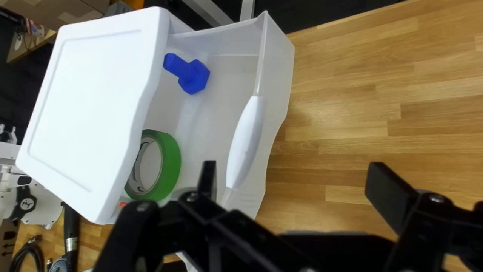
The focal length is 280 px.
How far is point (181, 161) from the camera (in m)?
0.400
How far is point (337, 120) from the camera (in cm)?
50.5
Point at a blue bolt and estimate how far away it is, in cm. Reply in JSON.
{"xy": [193, 77], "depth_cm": 39.0}
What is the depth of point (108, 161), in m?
0.348
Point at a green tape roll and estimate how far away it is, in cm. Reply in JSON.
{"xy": [169, 166], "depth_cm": 38.1}
